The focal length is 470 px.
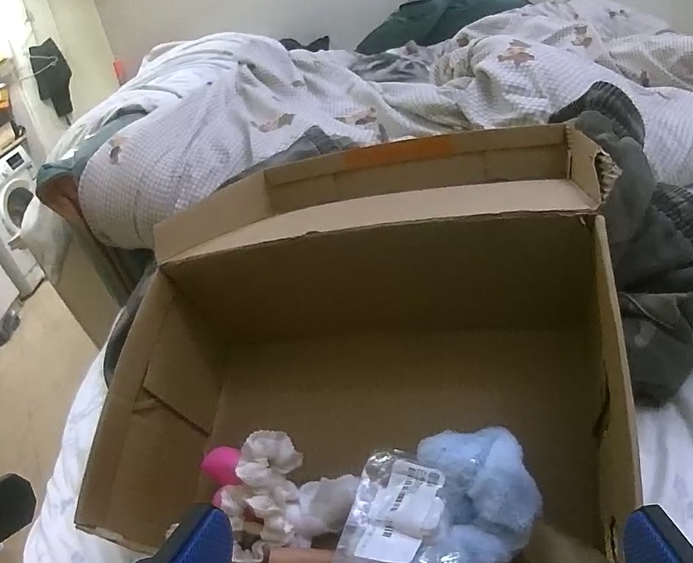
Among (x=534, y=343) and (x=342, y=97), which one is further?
(x=342, y=97)

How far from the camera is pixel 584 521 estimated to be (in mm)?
207

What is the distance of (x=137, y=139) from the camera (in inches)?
23.29

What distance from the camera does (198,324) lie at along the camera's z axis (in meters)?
0.35

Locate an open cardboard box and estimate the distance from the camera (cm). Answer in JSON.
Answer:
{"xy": [359, 335], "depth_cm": 34.8}

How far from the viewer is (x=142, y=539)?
25.3 cm

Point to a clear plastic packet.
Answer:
(394,512)

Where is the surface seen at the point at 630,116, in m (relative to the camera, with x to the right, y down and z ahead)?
(0.201, -0.135, 0.294)

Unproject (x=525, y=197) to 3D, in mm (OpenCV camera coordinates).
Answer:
(109, -56, 278)

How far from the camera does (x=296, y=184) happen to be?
1.516 feet

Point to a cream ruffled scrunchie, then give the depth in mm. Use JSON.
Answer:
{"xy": [271, 481], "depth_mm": 250}

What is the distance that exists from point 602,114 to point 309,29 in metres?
1.52

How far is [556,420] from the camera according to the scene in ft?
0.83

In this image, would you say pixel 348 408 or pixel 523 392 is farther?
pixel 348 408

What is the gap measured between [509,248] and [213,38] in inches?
48.63

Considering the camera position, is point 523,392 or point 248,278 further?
point 248,278

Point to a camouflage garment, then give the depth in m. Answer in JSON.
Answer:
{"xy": [674, 304], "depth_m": 0.243}

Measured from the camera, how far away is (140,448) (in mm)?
275

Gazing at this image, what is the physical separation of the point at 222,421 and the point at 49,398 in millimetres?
1577

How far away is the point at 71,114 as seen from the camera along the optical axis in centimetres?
289.8

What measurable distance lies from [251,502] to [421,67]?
1.10 metres
